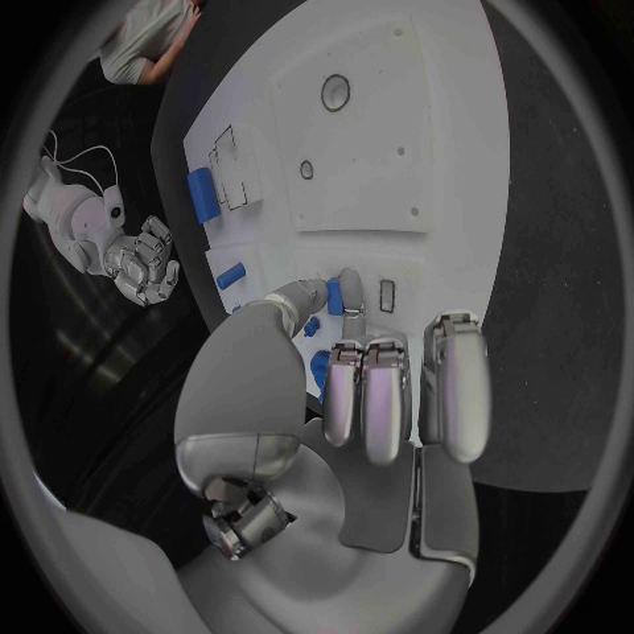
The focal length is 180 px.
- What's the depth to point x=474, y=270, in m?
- Roughly 0.091 metres.
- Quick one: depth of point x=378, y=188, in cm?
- The depth is 9.8 centimetres.
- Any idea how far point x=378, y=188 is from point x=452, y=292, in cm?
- Close to 7.8 centimetres.
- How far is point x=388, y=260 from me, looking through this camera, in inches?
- Roughly 4.7 inches from the viewpoint.
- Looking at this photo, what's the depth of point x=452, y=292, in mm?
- Depth: 107 millimetres.
